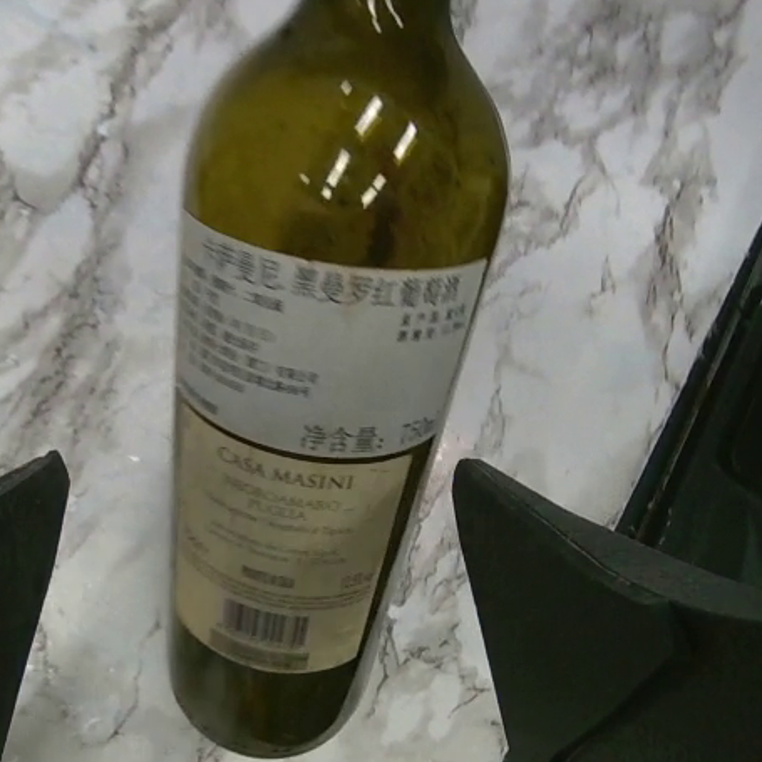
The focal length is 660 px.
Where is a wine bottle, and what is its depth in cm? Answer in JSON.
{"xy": [347, 166], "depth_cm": 11.9}
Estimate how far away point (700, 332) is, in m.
0.339
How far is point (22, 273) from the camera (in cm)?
29.6
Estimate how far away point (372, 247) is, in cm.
12.3
